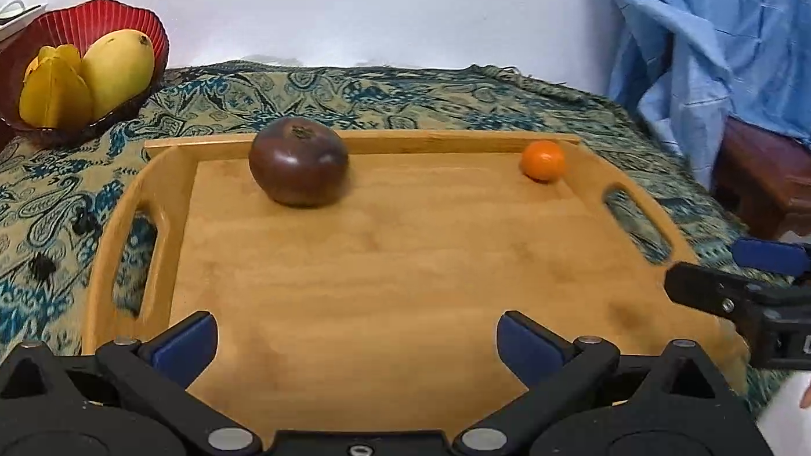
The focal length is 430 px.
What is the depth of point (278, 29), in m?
0.611
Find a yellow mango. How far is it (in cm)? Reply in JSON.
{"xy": [119, 67], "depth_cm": 35.9}
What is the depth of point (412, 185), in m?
0.318
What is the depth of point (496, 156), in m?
0.362
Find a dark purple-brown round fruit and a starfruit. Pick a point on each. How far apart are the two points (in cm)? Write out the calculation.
Dark purple-brown round fruit: at (299, 163), depth: about 26.7 cm
Starfruit: at (55, 93), depth: about 31.5 cm
Offset in the image plane: about 25.4 cm
Depth offset = 31.5 - 26.7 = 4.8 cm
Straight-line distance = sqrt(offset in the image plane^2 + depth offset^2) = sqrt(25.4^2 + 4.8^2) = 25.8 cm
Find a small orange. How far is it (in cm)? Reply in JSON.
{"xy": [542, 160], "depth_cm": 32.4}
